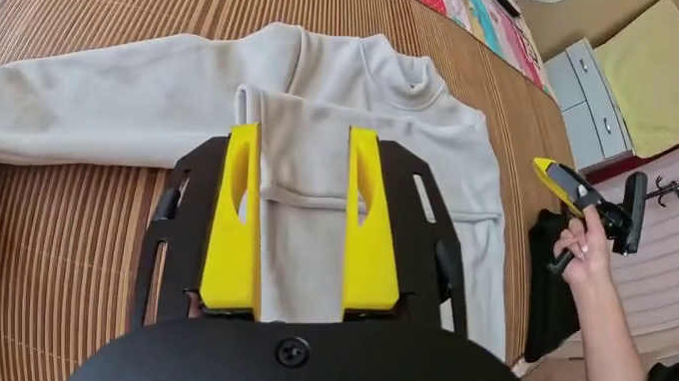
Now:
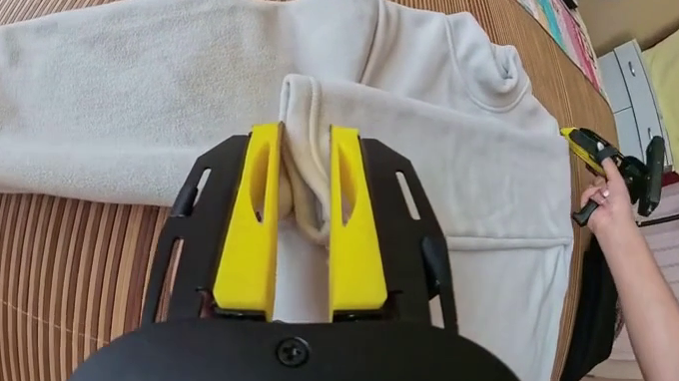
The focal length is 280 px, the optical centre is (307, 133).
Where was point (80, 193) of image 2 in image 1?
[107, 164]
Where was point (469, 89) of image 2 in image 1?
[384, 94]
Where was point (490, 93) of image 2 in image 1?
[403, 96]
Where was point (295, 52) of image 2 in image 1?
[241, 73]
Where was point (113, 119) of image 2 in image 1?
[126, 119]
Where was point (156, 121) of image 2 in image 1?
[154, 120]
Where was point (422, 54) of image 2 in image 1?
[341, 70]
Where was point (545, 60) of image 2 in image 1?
[474, 66]
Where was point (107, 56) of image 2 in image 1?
[120, 79]
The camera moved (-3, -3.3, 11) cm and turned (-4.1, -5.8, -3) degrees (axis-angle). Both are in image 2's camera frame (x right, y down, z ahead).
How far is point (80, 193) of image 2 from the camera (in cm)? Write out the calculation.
Match in image 1: (107, 164)
Lens distortion: too large to triangulate
Depth by eye: about 13.0 cm
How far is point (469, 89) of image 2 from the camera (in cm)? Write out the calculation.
Match in image 1: (384, 94)
Lens distortion: too large to triangulate
Depth by eye: about 31.3 cm
